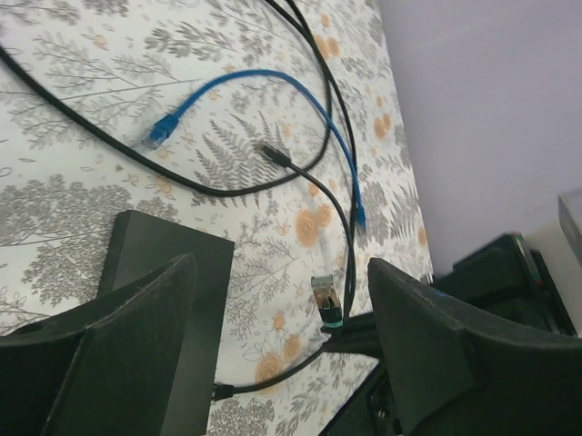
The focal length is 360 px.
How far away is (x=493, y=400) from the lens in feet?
0.202

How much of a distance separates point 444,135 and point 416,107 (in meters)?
0.079

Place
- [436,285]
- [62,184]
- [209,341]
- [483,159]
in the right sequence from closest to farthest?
[436,285]
[62,184]
[209,341]
[483,159]

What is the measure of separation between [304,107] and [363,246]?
22.0 centimetres

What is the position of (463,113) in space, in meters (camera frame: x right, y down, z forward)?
(0.337, -0.202, 0.665)

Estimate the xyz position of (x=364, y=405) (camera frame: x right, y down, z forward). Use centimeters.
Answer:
(11.2, 25.7, 49.3)

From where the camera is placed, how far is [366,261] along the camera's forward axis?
21.34 inches

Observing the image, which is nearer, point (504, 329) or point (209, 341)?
point (504, 329)

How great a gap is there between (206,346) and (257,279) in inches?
3.90

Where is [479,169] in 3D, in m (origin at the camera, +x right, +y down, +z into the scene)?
(0.371, -0.098, 0.670)

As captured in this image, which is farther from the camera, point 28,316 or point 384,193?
point 384,193

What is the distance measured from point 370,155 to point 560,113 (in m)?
0.319

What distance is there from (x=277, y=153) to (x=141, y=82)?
160mm

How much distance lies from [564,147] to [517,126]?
7.8cm

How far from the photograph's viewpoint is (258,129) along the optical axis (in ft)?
1.300

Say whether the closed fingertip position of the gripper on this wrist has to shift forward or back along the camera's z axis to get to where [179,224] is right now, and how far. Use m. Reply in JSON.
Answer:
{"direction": "forward", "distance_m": 0.133}

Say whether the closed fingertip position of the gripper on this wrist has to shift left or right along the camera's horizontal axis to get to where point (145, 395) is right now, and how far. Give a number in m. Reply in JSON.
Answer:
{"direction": "left", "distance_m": 0.037}

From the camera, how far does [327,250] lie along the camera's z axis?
46.9 cm

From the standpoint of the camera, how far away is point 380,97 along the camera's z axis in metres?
0.638

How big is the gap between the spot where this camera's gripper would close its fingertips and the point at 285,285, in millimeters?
258

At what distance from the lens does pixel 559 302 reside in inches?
7.08

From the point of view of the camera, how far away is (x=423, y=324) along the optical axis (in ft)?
0.295

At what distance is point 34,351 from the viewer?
2.15 inches

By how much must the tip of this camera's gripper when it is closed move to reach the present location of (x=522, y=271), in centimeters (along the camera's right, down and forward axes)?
(12.8, 0.8, 3.7)

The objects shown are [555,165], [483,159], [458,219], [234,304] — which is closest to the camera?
[234,304]

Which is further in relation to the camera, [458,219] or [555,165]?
[458,219]

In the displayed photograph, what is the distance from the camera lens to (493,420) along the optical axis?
65mm
